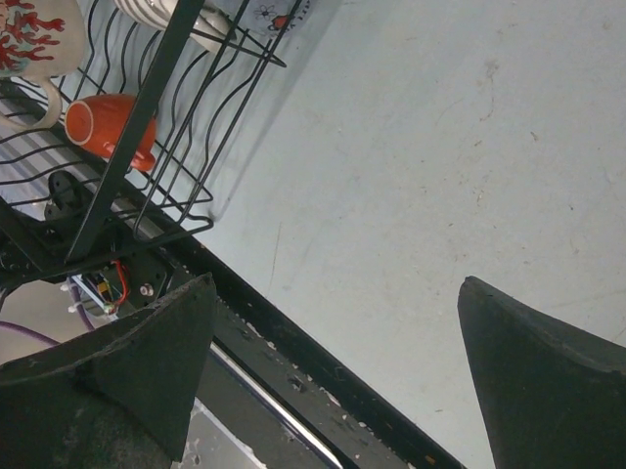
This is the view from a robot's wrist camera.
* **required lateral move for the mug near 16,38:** left
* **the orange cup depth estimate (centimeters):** 36
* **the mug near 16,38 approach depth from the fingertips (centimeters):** 21
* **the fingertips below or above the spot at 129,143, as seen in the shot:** below
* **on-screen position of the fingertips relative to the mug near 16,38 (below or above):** below
